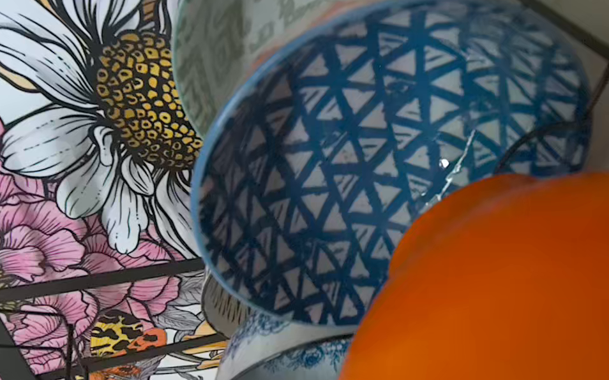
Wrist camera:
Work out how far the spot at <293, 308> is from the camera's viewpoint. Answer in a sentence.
Seen from the camera, the spot at <293, 308> lies at a depth of 15.3 cm.
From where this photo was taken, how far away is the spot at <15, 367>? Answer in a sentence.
The spot at <15, 367> appears at a camera distance of 32.0 cm.
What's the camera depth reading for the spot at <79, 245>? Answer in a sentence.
From the lens, the spot at <79, 245> is about 37.1 cm away.
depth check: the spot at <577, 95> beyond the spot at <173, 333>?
no
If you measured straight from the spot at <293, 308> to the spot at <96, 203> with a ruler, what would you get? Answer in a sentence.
Taking depth into account, the spot at <293, 308> and the spot at <96, 203> are 25.1 cm apart.
